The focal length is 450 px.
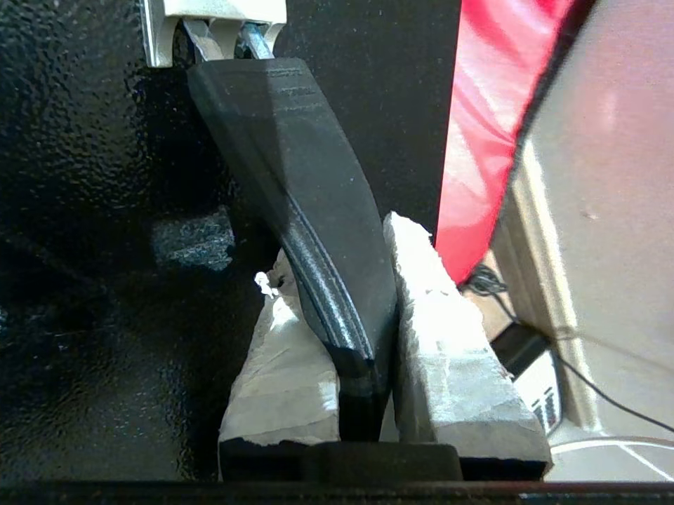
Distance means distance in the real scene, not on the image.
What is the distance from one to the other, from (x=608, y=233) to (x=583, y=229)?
0.071 ft

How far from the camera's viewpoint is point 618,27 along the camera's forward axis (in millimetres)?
252

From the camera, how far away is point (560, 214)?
38.7 cm

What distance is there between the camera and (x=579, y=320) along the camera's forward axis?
18.80 inches

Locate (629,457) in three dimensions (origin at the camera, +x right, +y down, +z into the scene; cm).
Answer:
(37.6, 26.5, 59.4)

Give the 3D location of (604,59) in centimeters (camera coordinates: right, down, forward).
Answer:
(15.6, -11.3, 27.0)

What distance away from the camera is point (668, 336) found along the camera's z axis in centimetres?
38.9

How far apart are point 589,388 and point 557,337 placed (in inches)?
3.47

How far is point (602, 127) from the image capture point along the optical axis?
0.990 ft

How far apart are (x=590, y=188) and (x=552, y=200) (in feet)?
0.134

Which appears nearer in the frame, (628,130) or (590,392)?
(628,130)

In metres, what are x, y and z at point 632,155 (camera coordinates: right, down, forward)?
(0.190, -0.063, 0.299)

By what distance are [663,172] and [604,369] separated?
0.289 m

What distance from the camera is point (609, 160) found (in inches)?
12.39

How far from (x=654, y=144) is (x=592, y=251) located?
126 millimetres

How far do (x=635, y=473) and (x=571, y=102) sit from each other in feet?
1.749

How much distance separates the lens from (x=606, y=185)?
1.085ft

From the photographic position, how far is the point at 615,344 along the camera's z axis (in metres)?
0.457

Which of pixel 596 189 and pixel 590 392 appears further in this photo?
pixel 590 392

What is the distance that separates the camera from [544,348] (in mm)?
548

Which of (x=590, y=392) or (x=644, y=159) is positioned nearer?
(x=644, y=159)
